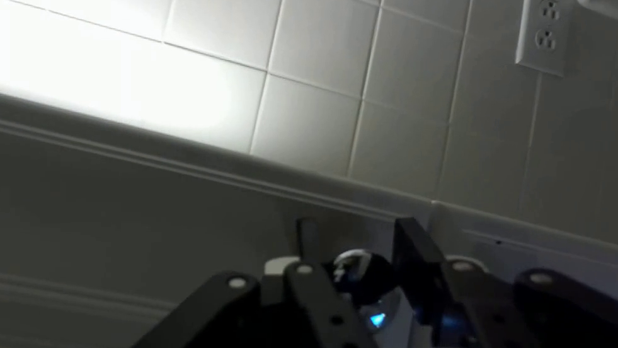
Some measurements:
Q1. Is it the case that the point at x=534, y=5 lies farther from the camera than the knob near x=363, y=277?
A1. Yep

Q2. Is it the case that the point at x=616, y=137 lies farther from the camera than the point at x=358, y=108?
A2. Yep

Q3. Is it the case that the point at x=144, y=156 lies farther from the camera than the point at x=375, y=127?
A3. Nope

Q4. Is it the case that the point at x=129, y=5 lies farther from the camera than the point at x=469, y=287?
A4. Yep

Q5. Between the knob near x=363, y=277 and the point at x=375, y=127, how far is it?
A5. I get 36.4 cm.

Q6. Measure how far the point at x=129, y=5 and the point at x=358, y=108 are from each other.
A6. Somewhere around 25.8 cm.

